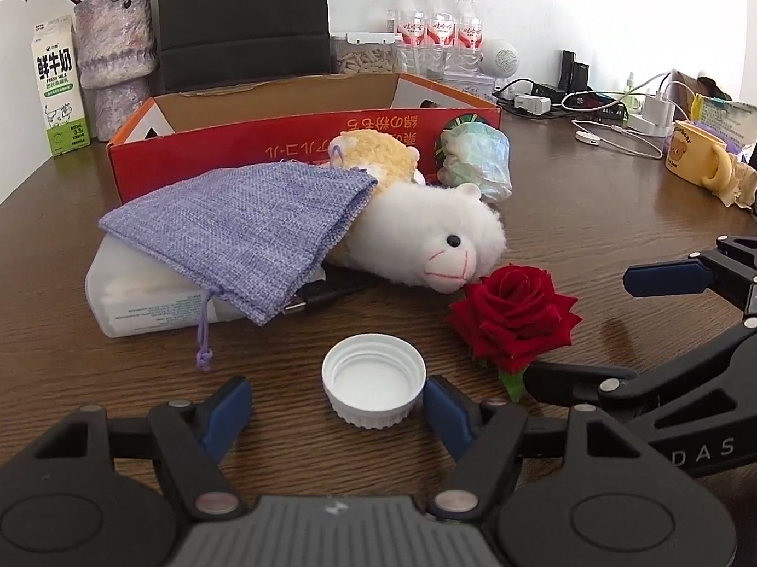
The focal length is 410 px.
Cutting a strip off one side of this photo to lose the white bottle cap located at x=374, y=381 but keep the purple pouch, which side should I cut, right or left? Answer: right
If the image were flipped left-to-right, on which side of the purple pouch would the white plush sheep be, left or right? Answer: left
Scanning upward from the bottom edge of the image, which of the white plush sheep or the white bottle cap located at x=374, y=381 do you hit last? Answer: the white plush sheep
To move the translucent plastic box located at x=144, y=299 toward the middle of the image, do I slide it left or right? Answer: right
